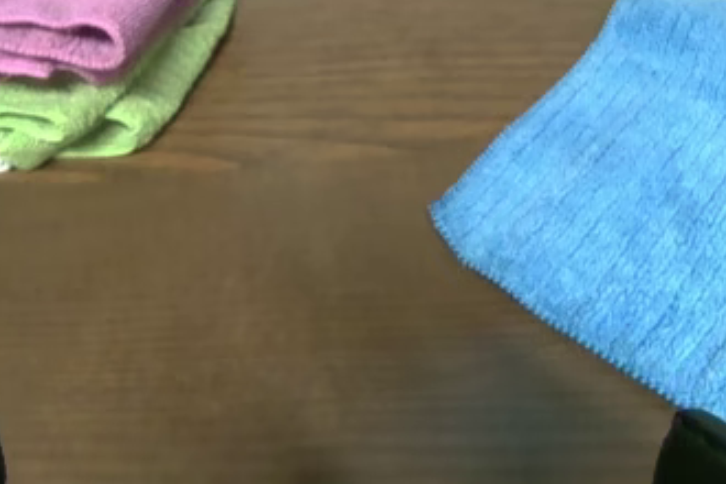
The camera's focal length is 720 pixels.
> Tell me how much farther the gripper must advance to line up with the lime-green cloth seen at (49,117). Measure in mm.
around 219 mm
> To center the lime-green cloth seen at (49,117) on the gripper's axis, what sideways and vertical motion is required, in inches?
left 4.6 in; down 1.3 in
